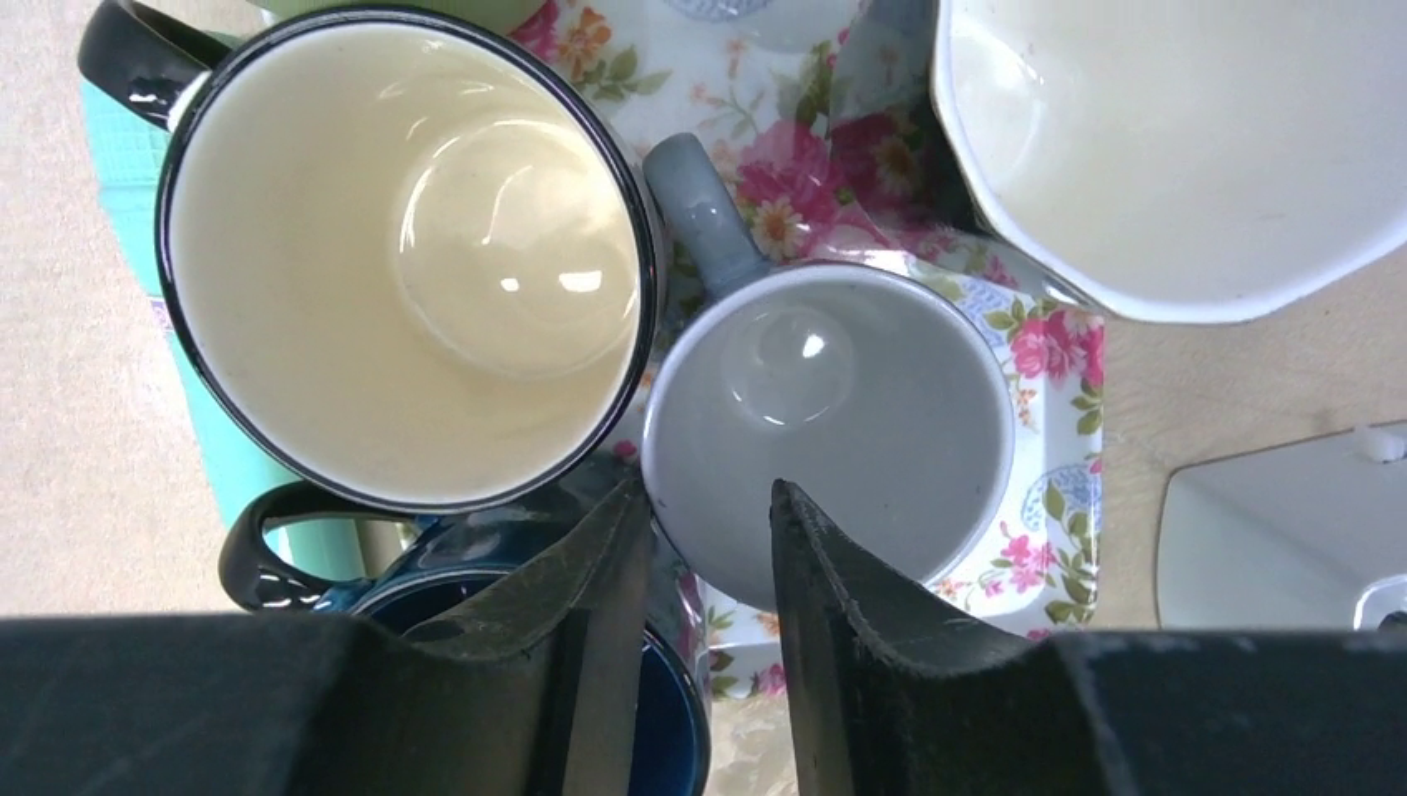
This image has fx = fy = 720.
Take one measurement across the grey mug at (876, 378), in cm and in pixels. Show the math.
Physical size ≈ 6.3 cm
Edge pixels: (657, 373), (1006, 382)
Size in pixels = √((1006 - 657)² + (382 - 373)²) = 349 px
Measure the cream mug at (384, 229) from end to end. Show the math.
Physical size ≈ 8.8 cm
Edge pixels: (247, 43), (564, 473)
Size in pixels = √((564 - 247)² + (473 - 43)²) = 534 px
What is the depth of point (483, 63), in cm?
12.1
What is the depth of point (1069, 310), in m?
0.21
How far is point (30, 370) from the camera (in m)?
0.22
